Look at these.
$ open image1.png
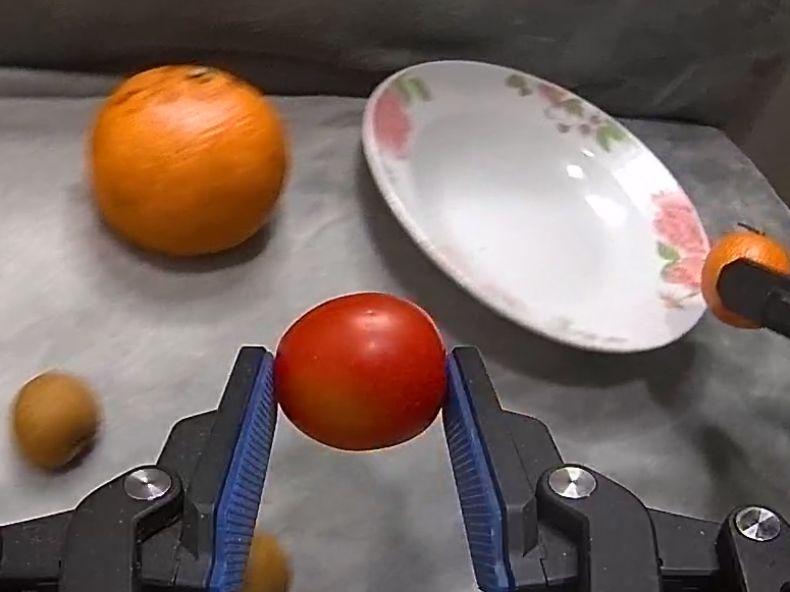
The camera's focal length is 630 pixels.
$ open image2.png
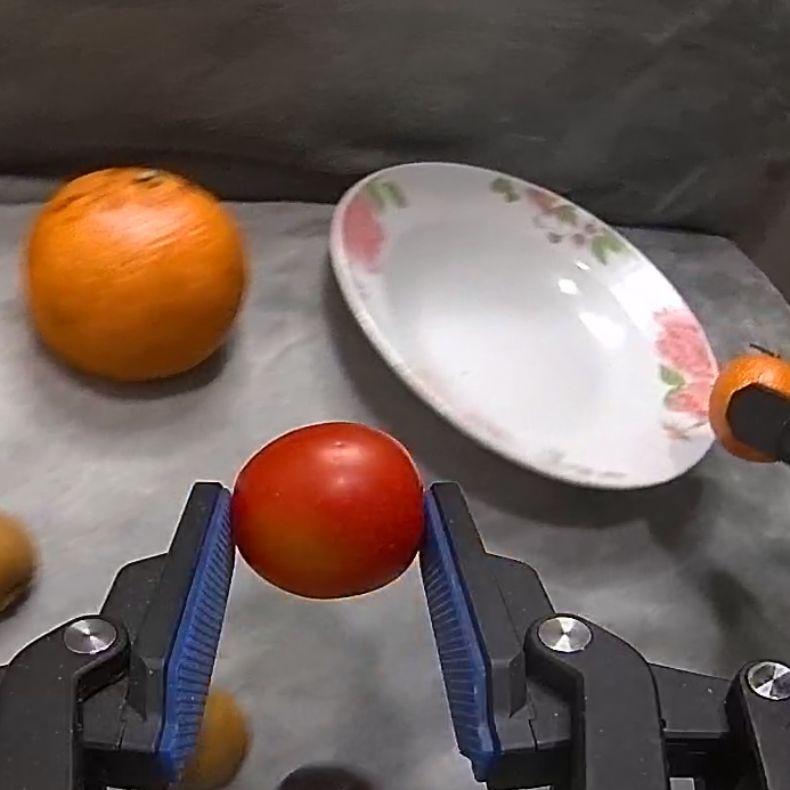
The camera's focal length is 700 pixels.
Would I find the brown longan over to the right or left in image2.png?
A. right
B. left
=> B
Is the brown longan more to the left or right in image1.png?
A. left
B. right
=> A
